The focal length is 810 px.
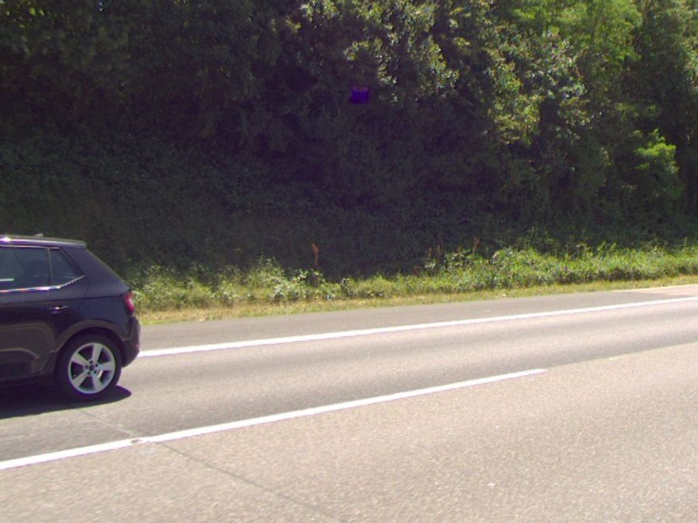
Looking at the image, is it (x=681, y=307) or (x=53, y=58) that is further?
(x=53, y=58)

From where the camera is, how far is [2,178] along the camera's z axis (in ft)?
58.5

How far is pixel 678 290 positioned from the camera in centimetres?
2155

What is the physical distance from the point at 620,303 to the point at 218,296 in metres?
8.78

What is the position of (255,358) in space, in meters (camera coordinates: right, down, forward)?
(-1.12, 1.11, 9.68)

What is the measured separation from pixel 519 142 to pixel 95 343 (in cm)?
2506

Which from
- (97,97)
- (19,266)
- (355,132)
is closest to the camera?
(19,266)

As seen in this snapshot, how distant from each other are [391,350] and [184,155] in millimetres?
13353

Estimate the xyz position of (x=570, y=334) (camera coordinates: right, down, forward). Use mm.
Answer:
(3242, 1020, 11888)

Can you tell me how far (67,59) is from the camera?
1865 cm

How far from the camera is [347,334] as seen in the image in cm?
1190

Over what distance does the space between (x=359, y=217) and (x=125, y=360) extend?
16.3 meters

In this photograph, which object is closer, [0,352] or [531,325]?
[0,352]

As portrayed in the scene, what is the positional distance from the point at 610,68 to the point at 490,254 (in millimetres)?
14114

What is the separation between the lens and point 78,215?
18.3 metres

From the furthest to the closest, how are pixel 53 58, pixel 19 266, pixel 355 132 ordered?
1. pixel 355 132
2. pixel 53 58
3. pixel 19 266

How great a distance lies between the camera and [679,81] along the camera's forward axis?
36.6m

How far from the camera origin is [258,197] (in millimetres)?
21687

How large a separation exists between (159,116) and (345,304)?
8.91 m

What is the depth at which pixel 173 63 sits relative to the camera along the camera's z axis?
21077 mm

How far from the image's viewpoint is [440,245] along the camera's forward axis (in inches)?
888

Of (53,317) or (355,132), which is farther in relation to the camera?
(355,132)

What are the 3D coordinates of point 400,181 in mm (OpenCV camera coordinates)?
(1552, -2345, 24339)
